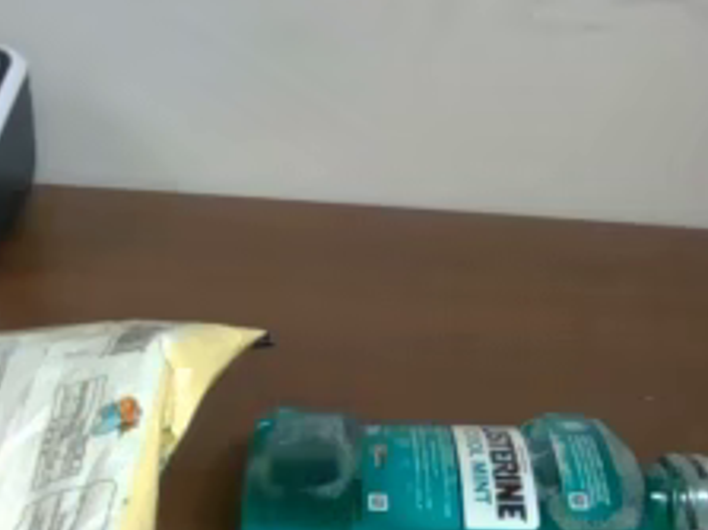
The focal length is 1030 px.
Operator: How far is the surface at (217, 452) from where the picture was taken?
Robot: I'd estimate 16 inches.
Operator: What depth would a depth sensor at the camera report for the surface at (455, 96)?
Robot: It's 24 inches away.
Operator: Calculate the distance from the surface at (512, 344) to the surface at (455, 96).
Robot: Just about 7 inches.
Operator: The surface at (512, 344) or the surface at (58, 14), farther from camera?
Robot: Looks like the surface at (58, 14).
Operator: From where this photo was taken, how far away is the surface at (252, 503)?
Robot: Looks like 13 inches.
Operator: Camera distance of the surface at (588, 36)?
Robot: The depth is 23 inches.
